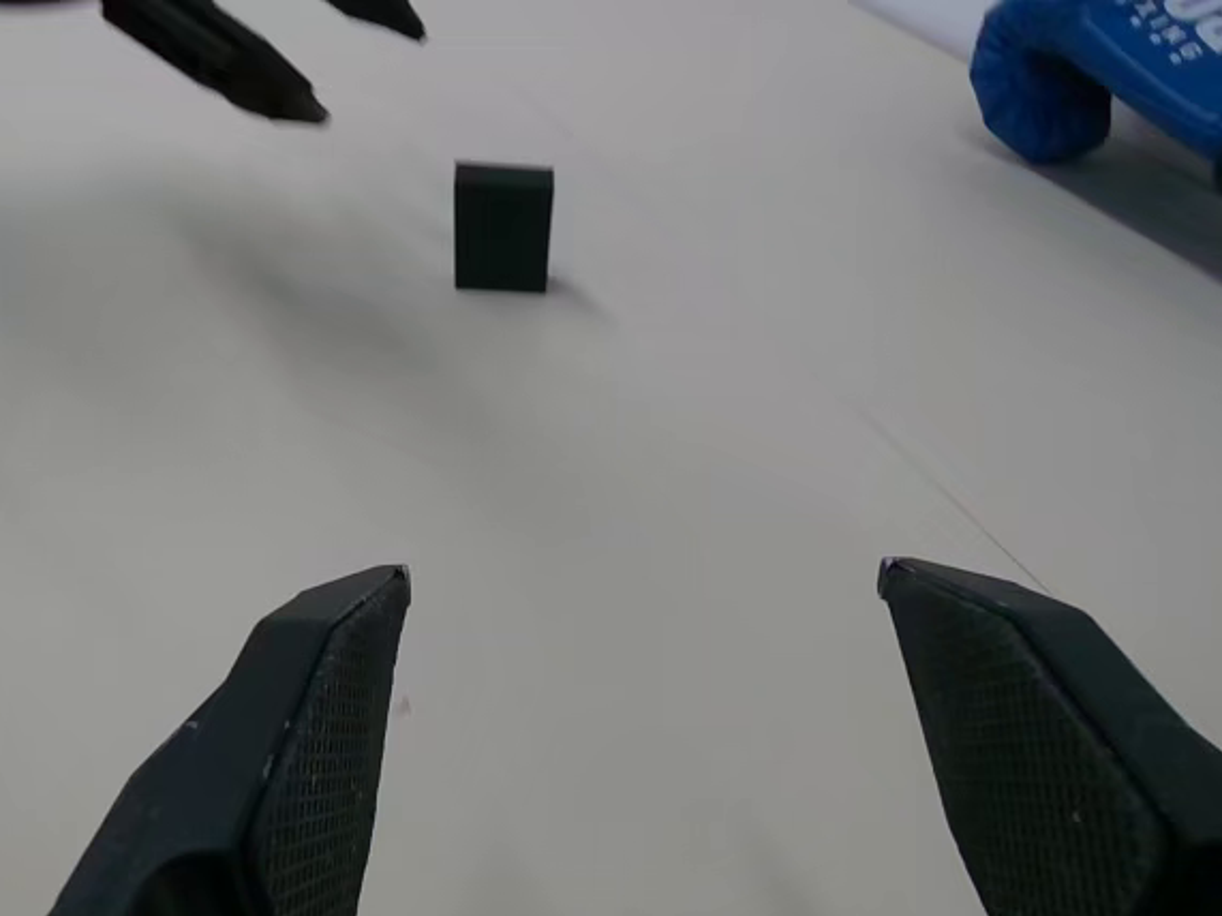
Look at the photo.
gripper aperture needed for the small black box near (503,204)?
About 3.7 centimeters
What's the depth of the small black box near (503,204) in this frame?
About 33.2 centimeters
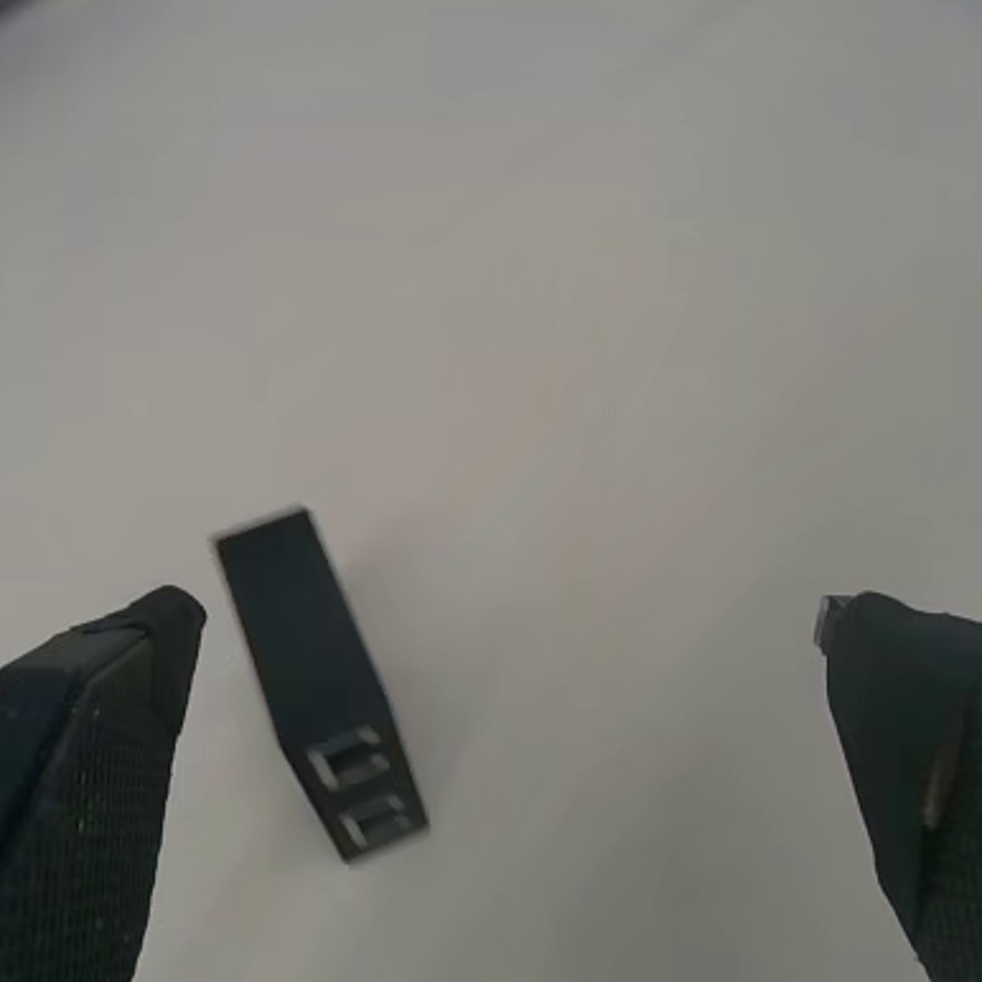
What's the depth of the small black box near (319,680) in this frame?
About 15.6 centimeters
